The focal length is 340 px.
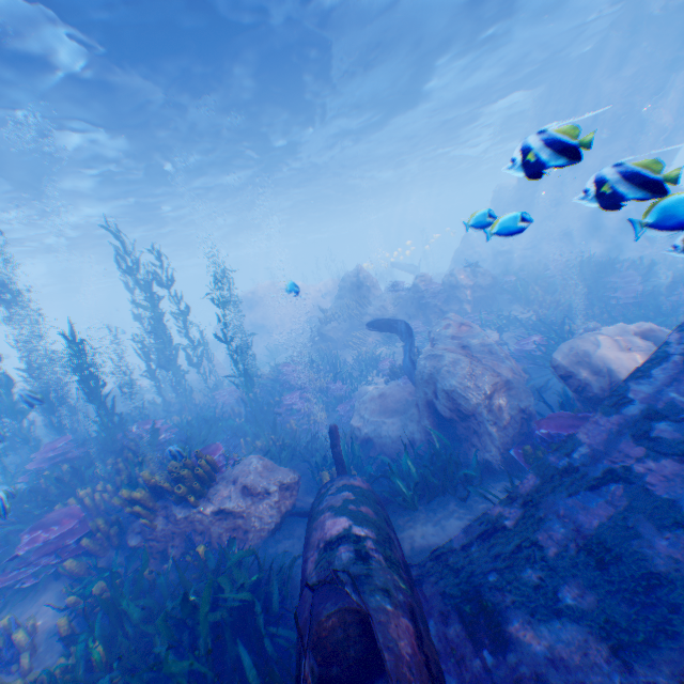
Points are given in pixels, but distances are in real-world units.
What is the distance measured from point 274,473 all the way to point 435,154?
3247 centimetres

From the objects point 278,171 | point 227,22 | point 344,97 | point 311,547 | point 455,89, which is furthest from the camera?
point 278,171

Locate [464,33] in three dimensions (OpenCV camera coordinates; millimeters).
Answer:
(5116, -12890, 14297)

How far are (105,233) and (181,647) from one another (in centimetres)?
3174

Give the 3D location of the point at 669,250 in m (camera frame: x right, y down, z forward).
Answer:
(3.59, -1.00, 3.75)

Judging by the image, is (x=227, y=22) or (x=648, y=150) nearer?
(x=227, y=22)

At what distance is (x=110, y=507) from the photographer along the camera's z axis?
7836 millimetres

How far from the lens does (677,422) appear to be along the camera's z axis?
13.6 ft

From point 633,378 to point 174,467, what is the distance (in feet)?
26.1

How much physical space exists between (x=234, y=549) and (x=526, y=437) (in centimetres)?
599

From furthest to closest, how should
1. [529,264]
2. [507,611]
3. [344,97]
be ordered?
1. [529,264]
2. [344,97]
3. [507,611]

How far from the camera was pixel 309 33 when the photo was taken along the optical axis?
11.9 m

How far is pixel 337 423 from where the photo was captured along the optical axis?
42.2 feet

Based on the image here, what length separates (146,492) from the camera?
6.54 meters

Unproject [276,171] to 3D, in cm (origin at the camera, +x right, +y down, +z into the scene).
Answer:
(-469, -1216, 2441)

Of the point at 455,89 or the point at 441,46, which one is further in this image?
the point at 455,89

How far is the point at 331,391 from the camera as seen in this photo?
1404 cm

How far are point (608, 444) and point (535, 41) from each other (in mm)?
20566

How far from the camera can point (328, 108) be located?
17.5 metres

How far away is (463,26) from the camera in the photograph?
1379 centimetres

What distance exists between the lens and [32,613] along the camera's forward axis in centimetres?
567

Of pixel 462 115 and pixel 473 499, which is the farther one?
pixel 462 115

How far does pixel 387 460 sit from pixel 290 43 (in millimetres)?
14286
